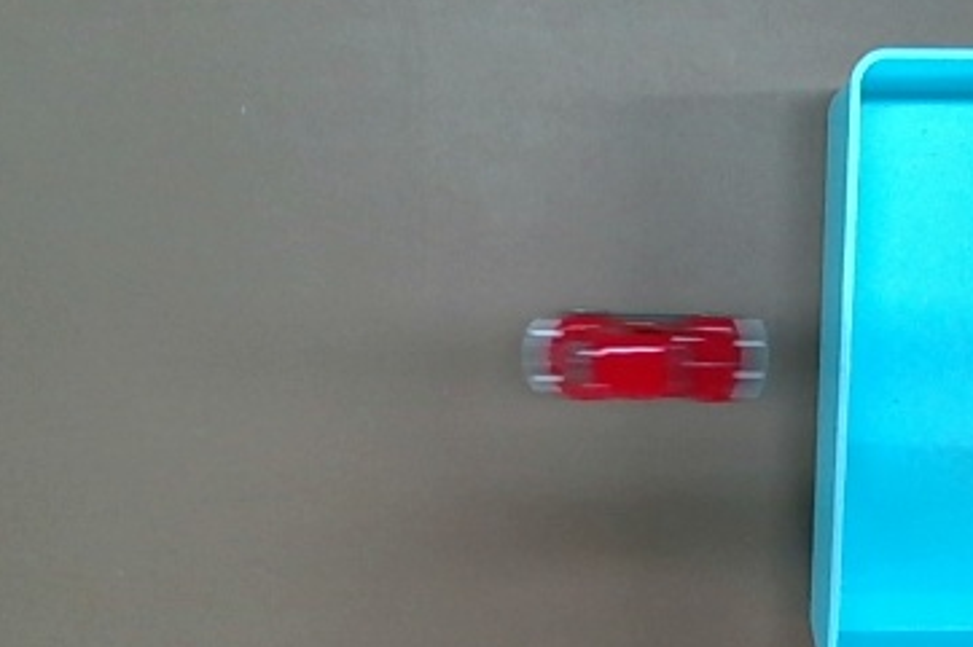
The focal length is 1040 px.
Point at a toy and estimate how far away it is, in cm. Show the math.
Pixel: (643, 355)
Edge pixels: (522, 357), (767, 357)
Size in pixels = 767 - 522 = 245 px
Real size ≈ 13.0 cm
Distance = focal length × real size / size in pixels = 1040 × 13.0 / 245 = 55.2 cm
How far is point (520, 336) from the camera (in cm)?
56.0
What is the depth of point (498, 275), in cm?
55.1
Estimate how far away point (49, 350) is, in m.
0.56
